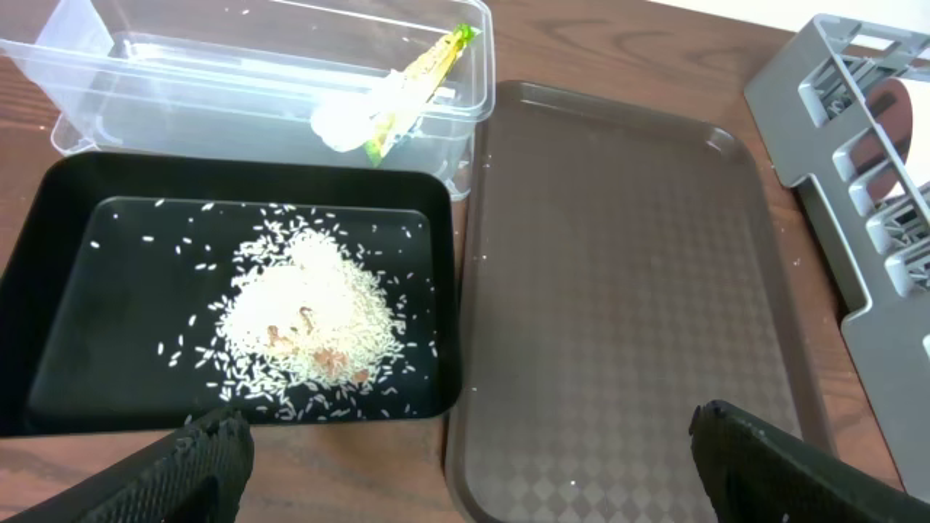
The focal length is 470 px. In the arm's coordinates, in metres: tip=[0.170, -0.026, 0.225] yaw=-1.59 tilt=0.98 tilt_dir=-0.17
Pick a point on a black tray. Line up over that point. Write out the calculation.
Black tray: at (102, 299)
Going straight down, the gripper lands at: (384, 491)
Offset right in the image ~ -0.198 m
Offset up in the image ~ 0.112 m
Image right, in the arm's axes = (cos(yaw), sin(yaw)) = (cos(-1.59), sin(-1.59)) = (-0.019, -1.000)
Image up, in the arm's axes = (-sin(yaw), cos(yaw)) = (1.000, -0.019)
Move = offset right * image right + offset up * image up = -0.198 * (-0.019, -1.000) + 0.112 * (1.000, -0.019) = (0.116, 0.196) m
Target = tip + move = (0.170, -0.026) + (0.116, 0.196) = (0.286, 0.170) m
Length of the move = sqrt(0.116**2 + 0.196**2) = 0.228 m
Lined up before the move (within 0.02 m)? 0.228 >= 0.02, so no
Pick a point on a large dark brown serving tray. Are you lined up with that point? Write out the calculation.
Large dark brown serving tray: at (631, 321)
Going straight down, the gripper lands at: (384, 491)
Offset right in the image ~ 0.189 m
Offset up in the image ~ 0.129 m
Image right, in the arm's axes = (cos(yaw), sin(yaw)) = (cos(-1.59), sin(-1.59)) = (-0.019, -1.000)
Image up, in the arm's axes = (-sin(yaw), cos(yaw)) = (1.000, -0.019)
Move = offset right * image right + offset up * image up = 0.189 * (-0.019, -1.000) + 0.129 * (1.000, -0.019) = (0.125, -0.191) m
Target = tip + move = (0.170, -0.026) + (0.125, -0.191) = (0.295, -0.217) m
Length of the move = sqrt(0.125**2 + (-0.191)**2) = 0.228 m
Lined up (within 0.02 m)? 0.228 >= 0.02, so no
